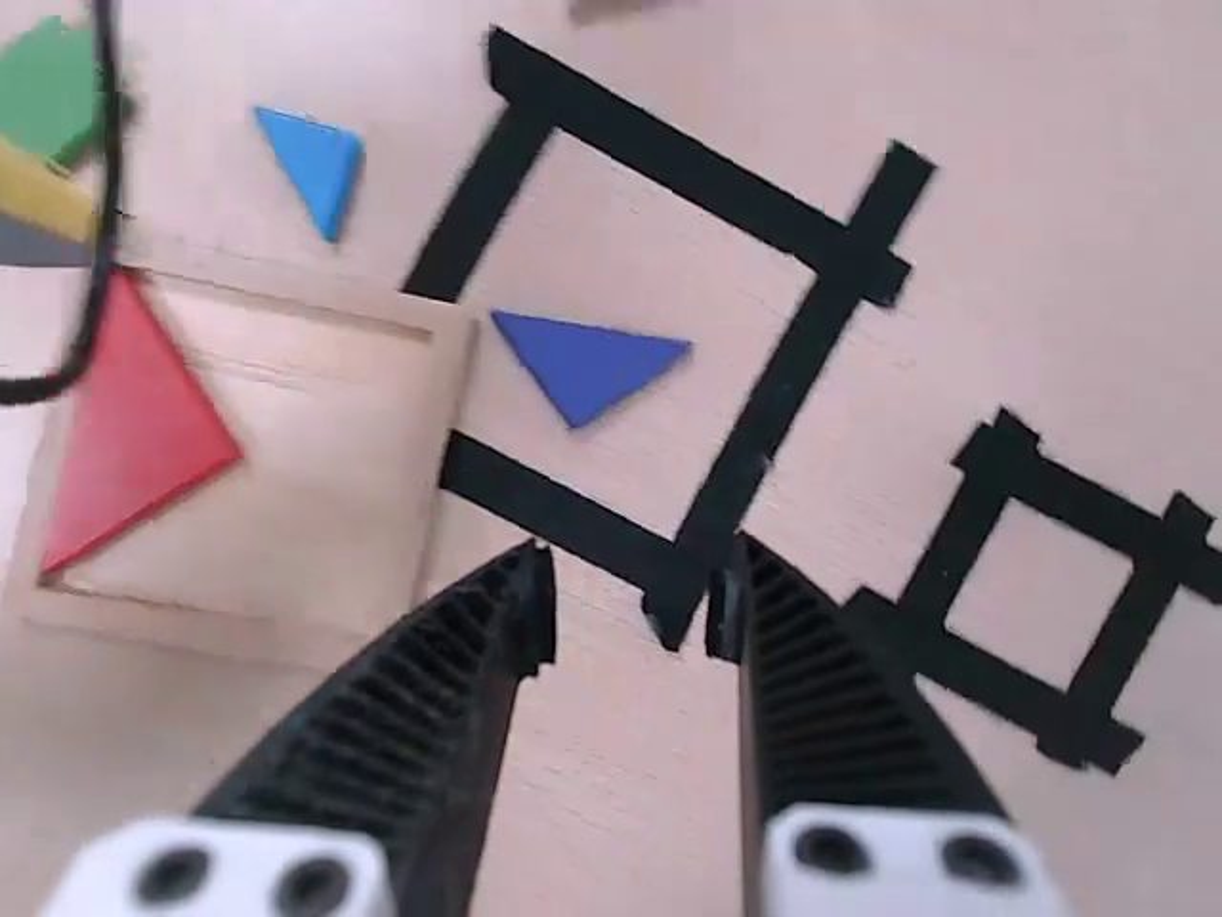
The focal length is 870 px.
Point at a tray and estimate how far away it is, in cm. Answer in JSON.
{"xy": [327, 440], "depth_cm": 27.7}
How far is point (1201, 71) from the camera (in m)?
0.303
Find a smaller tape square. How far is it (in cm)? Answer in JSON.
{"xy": [1070, 595], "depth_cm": 30.6}
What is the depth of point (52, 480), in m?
0.271
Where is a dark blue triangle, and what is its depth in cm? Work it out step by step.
Pixel: (583, 362)
Edge pixels: (576, 431), (592, 325)
Size in pixels = √((592 - 576)² + (431 - 325)²) = 107 px
Real size ≈ 3.4 cm
Depth = focal length · real size / size in pixels = 870 · 3.4 / 107 = 27.6 cm
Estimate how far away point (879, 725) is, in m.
0.091
